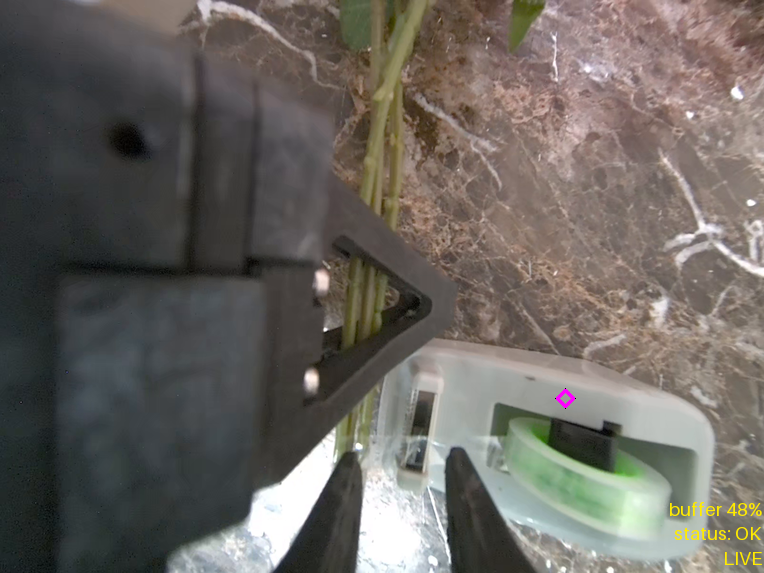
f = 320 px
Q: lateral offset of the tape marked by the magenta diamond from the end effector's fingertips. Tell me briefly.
Estimate: 5.7 cm to the right.
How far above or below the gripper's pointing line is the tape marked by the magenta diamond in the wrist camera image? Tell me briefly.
0.3 cm up in the wrist view.
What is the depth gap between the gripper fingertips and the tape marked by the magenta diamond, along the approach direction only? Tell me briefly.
Around 2.4 cm forward.
